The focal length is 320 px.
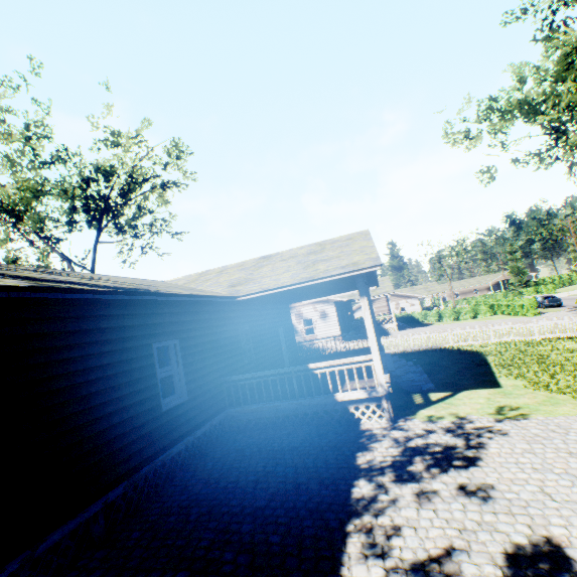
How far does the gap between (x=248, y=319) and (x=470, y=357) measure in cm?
1177

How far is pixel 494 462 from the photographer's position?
6312 millimetres

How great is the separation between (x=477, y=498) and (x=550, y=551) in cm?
120

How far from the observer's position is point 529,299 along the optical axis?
35.8 metres

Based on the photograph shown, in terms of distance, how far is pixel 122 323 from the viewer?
22.6 feet

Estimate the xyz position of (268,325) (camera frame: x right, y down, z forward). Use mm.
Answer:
(-1003, 1854, 15826)

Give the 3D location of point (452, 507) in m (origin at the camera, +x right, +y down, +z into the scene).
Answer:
(2.59, 3.46, 5.13)

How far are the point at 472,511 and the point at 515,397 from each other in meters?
6.32

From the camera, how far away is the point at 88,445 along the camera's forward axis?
18.3ft

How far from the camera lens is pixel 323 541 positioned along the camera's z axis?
15.3 feet

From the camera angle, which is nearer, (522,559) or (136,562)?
(522,559)

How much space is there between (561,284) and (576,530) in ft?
312

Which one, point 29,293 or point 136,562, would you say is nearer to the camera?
point 29,293

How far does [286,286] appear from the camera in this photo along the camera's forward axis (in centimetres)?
931

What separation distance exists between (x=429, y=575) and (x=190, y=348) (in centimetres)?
709

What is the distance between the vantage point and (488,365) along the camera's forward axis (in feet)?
48.0

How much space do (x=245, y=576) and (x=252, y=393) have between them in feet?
27.1

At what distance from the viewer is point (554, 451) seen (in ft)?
21.3

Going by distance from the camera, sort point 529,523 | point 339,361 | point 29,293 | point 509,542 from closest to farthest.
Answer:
point 29,293
point 509,542
point 529,523
point 339,361

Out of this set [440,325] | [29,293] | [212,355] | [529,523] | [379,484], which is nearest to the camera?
[29,293]

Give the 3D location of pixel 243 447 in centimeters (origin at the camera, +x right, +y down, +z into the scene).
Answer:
(-120, 421, 850)

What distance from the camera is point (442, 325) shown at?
3685 centimetres

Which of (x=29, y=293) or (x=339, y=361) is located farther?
(x=339, y=361)
